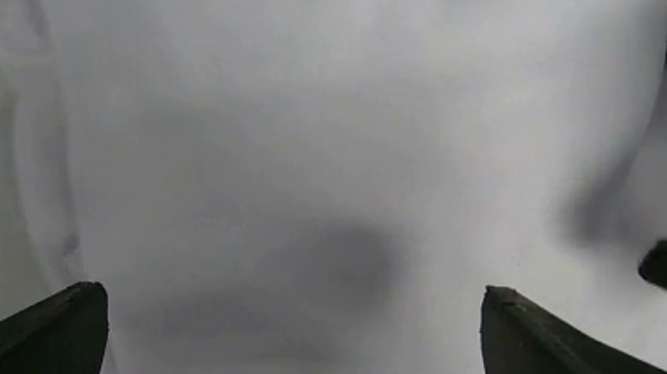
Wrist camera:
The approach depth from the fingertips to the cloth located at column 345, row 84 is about 6.5 centimetres.
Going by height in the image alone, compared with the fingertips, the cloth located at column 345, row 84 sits higher.
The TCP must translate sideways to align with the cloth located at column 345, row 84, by 1.3 centimetres to the right.
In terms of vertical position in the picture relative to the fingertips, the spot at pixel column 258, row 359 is further down.
